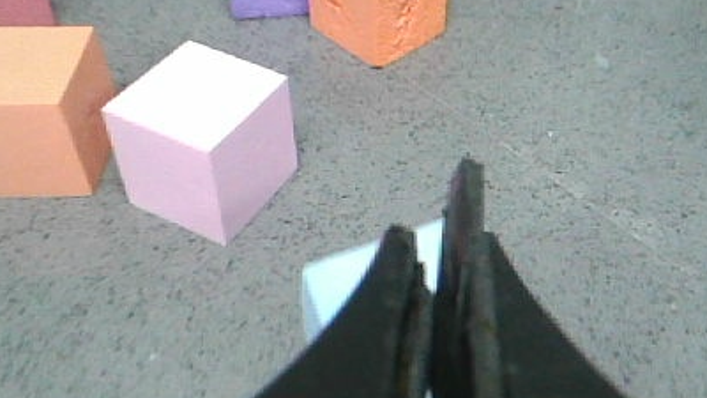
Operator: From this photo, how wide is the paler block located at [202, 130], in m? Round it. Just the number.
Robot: 0.09
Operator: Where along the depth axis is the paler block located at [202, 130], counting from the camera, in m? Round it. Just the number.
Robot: 0.38
